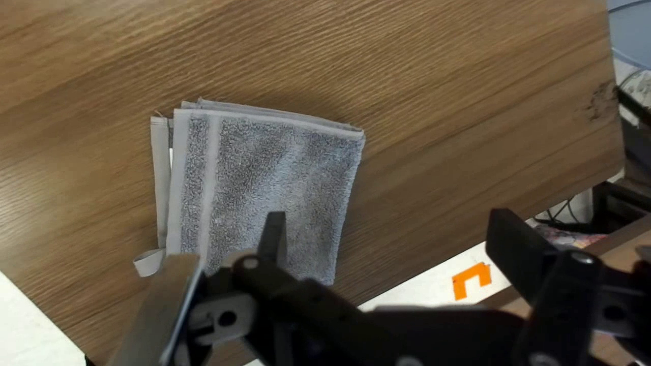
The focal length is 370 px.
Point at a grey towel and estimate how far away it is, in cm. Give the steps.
Position in the image: (265, 160)
Edges: (171, 183), (347, 203)
Size in pixels = sqrt((347 - 171)^2 + (203 - 183)^2) = 177 px
Real size ≈ 16.0 cm
Distance = focal length * real size / size in pixels = 370 * 16.0 / 177 = 33.4 cm
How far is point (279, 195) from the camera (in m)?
0.347
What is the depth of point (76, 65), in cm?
30.0
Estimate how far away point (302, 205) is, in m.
0.354
